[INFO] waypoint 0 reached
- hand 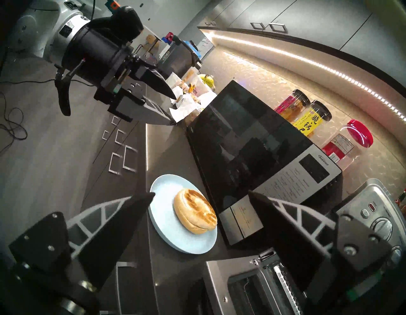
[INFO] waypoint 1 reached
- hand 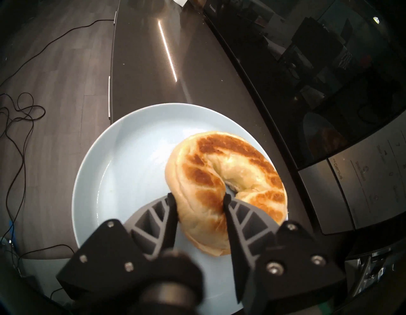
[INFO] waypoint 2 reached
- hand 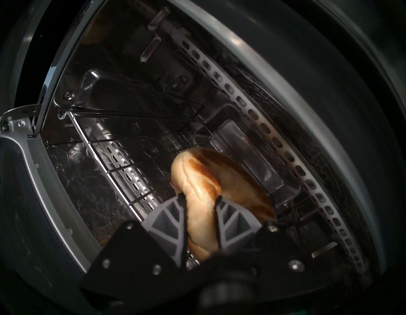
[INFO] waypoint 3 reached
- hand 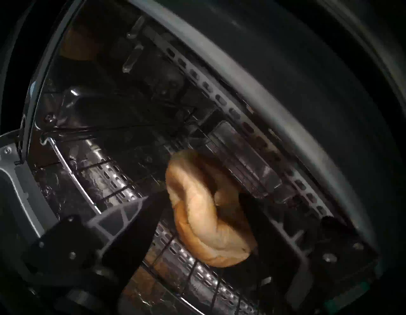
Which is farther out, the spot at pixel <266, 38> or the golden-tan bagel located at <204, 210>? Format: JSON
{"estimate": "golden-tan bagel located at <204, 210>"}

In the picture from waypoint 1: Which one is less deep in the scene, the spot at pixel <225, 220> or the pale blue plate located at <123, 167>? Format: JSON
{"estimate": "spot at pixel <225, 220>"}

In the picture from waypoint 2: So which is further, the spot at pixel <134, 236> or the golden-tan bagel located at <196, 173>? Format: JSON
{"estimate": "golden-tan bagel located at <196, 173>"}

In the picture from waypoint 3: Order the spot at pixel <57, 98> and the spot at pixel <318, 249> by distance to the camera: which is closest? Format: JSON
{"estimate": "spot at pixel <318, 249>"}

